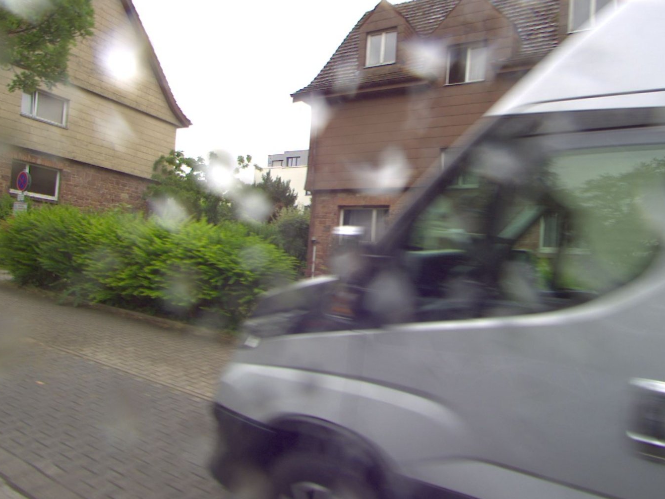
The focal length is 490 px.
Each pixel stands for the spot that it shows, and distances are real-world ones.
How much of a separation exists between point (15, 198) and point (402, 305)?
1989cm

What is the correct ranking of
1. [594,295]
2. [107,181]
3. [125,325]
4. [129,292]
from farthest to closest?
[107,181] > [129,292] > [125,325] > [594,295]

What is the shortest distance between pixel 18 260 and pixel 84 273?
2.44 m

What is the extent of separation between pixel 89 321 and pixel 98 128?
1496cm

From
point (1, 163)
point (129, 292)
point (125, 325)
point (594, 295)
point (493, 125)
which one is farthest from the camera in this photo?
point (1, 163)

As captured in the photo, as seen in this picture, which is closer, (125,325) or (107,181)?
(125,325)

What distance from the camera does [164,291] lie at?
8206 millimetres

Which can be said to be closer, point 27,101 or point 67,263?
point 67,263

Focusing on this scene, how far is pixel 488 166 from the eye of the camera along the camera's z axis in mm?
1694

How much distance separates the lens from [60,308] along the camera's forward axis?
28.7ft

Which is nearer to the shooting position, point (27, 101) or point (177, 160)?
point (27, 101)

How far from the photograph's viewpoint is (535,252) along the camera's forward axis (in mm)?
1657

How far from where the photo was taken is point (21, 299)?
30.4 ft

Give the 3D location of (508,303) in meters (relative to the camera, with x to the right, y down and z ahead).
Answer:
(0.61, 0.18, 1.67)

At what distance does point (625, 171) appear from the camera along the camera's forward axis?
1591 millimetres

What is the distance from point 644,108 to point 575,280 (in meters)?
0.57

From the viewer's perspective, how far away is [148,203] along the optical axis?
893 inches

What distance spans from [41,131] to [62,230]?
37.1 feet

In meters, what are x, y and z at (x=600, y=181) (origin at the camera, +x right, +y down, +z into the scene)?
(0.88, -0.21, 1.61)

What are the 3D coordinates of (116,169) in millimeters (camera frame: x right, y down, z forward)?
(-9178, -3250, 21065)

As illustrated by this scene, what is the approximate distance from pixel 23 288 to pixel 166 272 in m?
4.70

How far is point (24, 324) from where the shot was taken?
720 cm

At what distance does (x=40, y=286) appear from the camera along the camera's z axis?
10.9 meters
